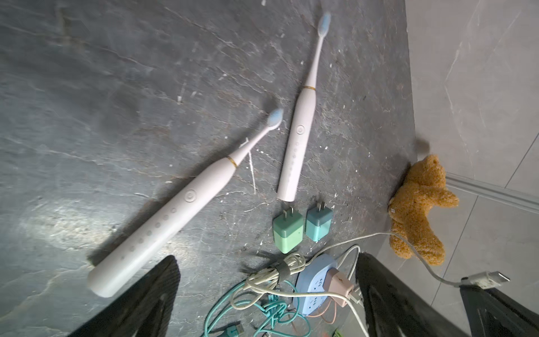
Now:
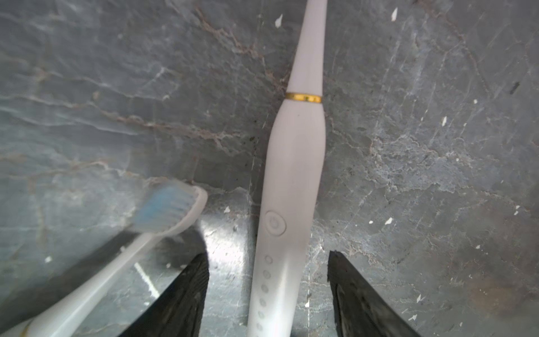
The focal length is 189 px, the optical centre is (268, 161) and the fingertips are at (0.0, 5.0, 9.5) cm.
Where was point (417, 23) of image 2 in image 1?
[336, 69]
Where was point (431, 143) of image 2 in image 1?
[340, 115]
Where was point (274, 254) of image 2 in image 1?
[300, 141]
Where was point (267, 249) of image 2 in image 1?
[296, 140]
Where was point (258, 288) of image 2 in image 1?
[291, 156]
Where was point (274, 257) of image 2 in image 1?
[299, 144]
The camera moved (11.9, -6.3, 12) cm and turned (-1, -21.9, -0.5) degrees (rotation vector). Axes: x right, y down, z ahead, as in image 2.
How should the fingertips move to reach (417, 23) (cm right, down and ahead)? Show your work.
Same point in image 1: (336, 69)
Lens distortion: small
With the camera's turn undone = (336, 69) rotated by (1, 21.9, 0.5) degrees = (439, 41)
Parallax in x = 439 − 417 = 22 px
Pixels from centre = 439 − 268 = 171 px
Depth = (focal length × move right − pixels from centre × move ahead) ÷ parallax = (189 × 11.9 − 171 × 12) ÷ 22 = (2249.1 − 2052) ÷ 22 = 197.1 ÷ 22 = 9.0 cm
Right of the camera ≈ 7.1 cm
Down from the camera ≈ -6.1 cm
Offset = (right, down, depth) − fingertips = (7.1, -6.1, 9.0) − (0.0, 5.0, 9.5) = (7.1, -11.1, -0.5) cm
If I closed now, would that point be between the fingertips? no
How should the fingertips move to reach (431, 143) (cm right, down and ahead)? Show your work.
Same point in image 1: (340, 115)
Lens distortion: small, but non-square pixels can throw off triangulation
Depth ≈ 12.1 cm
Right of the camera = (x − centre x) × depth ÷ focal length = (431 − 268) × 12.1 ÷ 189 = 10.4 cm
Down from the camera = (y − centre y) × depth ÷ focal length = (143 − 161) × 12.1 ÷ 189 = -1.2 cm
Offset = (right, down, depth) − fingertips = (10.4, -1.2, 12.1) − (0.0, 5.0, 9.5) = (10.4, -6.2, 2.6) cm
If I closed now, would that point be between the fingertips? no
